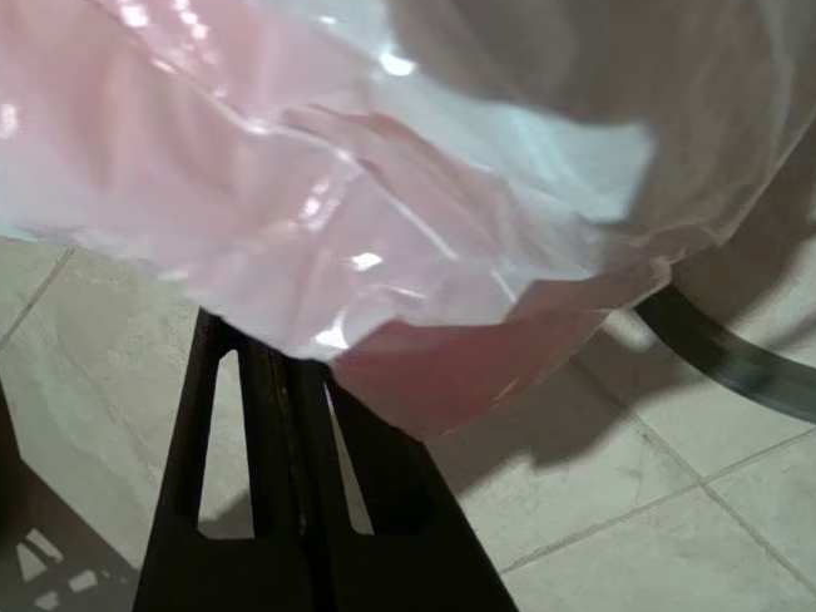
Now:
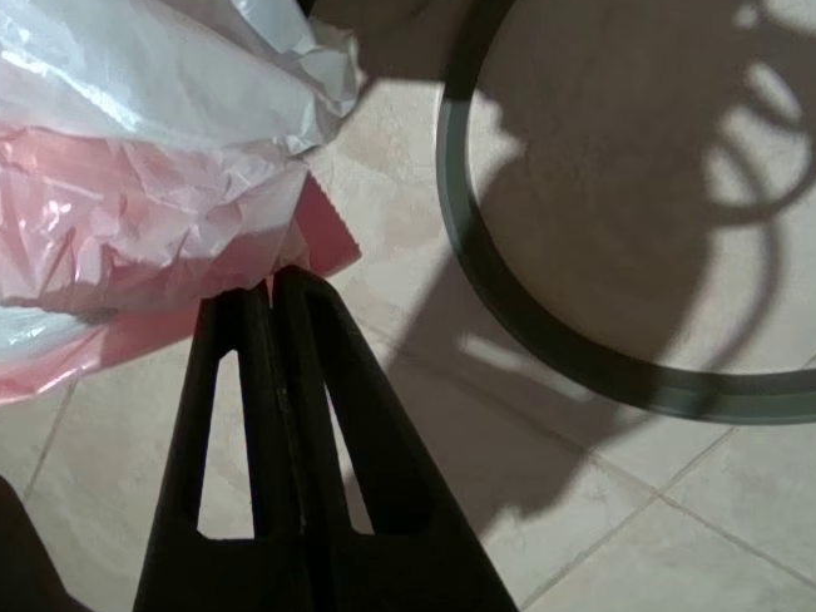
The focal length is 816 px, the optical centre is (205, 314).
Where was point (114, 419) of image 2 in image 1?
[120, 283]
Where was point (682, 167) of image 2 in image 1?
out of view
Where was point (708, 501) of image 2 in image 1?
[752, 499]
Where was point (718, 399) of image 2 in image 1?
[811, 396]
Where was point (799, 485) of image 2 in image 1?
out of view
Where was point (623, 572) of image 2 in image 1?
[632, 553]
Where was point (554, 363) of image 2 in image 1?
[643, 320]
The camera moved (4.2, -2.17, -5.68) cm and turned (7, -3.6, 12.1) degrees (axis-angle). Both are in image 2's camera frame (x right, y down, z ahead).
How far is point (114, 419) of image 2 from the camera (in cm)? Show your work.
Match in image 1: (120, 283)
Lens distortion: small
Corrected for the turn = (120, 283) rotated by (-7, 3.6, -12.1) degrees = (177, 395)
Parallax in x = 177 - 114 = 63 px
Pixels from centre = 177 - 205 = -28 px
Depth = (focal length × move right - pixels from centre × move ahead) / parallax = (816 × 4.2 - (-28) × (-5.68)) / 63 = (3427.2 - 159.04) / 63 = 3268.16 / 63 = 51.9 cm
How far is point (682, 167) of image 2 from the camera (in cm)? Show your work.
Match in image 1: out of view, so can't triangulate
Depth ≈ 34.0 cm
